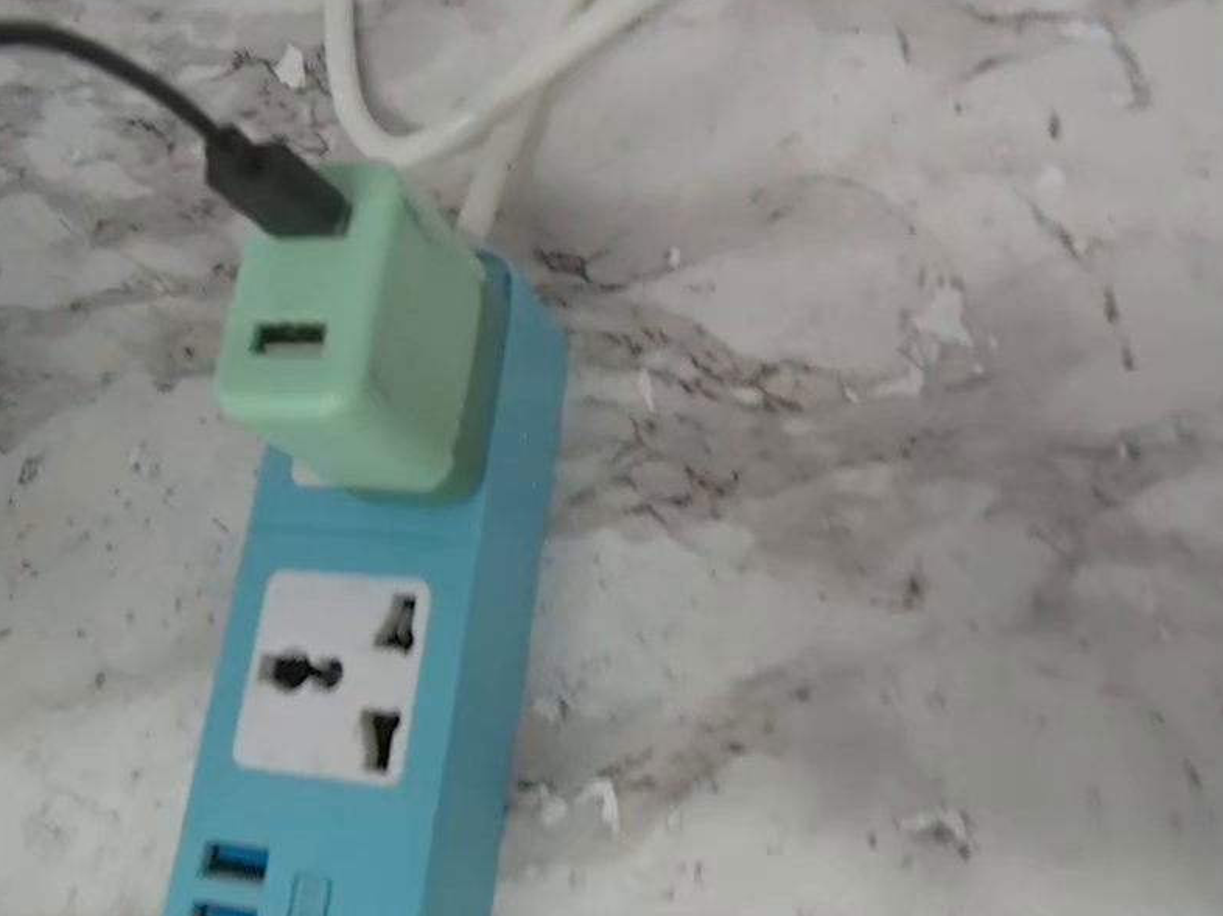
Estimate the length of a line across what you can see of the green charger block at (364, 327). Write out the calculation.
Actual size ≈ 3.9 cm
Edge pixels: (231, 305), (477, 346)
Size in pixels = √((477 − 231)² + (346 − 305)²) = 249 px
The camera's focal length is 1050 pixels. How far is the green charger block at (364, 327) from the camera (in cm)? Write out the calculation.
Depth = focal length × actual size ÷ size in pixels = 1050 × 3.9 ÷ 249 = 16.4 cm
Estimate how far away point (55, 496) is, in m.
0.253
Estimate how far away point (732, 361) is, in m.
0.219
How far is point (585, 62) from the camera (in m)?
0.251
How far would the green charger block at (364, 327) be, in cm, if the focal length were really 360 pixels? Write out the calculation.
Depth = focal length × actual size ÷ size in pixels = 360 × 3.9 ÷ 249 = 5.6 cm
